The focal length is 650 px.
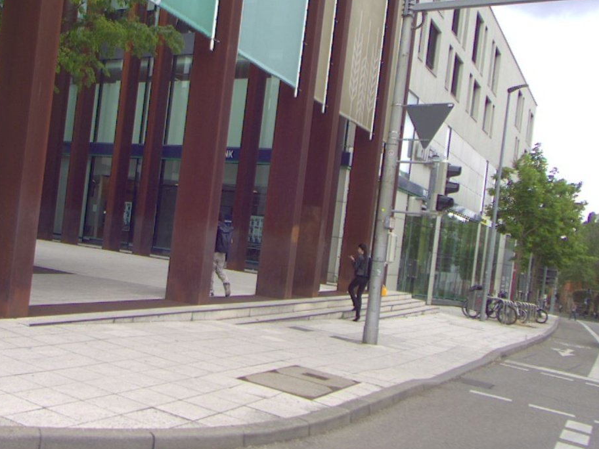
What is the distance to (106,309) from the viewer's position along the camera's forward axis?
9399 mm

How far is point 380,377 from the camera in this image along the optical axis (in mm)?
8290

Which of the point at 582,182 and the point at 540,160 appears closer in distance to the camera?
the point at 540,160

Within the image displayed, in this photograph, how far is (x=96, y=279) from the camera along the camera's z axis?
14100mm

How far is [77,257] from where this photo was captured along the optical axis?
788 inches

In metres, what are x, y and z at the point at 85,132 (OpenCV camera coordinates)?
(-9.19, -3.86, 26.93)

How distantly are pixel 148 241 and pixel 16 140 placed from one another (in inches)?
707

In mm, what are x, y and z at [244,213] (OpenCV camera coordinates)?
(-2002, -365, 23351)

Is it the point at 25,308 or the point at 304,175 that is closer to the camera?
the point at 25,308

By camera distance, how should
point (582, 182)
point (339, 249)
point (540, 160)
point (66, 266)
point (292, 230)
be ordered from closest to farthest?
point (292, 230)
point (66, 266)
point (339, 249)
point (540, 160)
point (582, 182)

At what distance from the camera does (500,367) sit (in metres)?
12.4

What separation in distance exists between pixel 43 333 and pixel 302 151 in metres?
8.84

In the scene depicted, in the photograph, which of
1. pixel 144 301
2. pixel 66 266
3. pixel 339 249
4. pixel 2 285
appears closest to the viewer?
pixel 2 285

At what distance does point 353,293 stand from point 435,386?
23.2 ft

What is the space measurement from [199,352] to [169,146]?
66.3ft

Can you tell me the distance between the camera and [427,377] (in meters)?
9.44

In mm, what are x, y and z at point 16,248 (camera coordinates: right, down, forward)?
(-3481, 279, 7544)

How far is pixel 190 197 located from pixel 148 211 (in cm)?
1403

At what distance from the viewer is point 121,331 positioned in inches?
322

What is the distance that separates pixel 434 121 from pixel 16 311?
24.5 ft

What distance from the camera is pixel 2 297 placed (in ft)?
24.9

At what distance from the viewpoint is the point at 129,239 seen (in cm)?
2738

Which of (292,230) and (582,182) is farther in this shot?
(582,182)
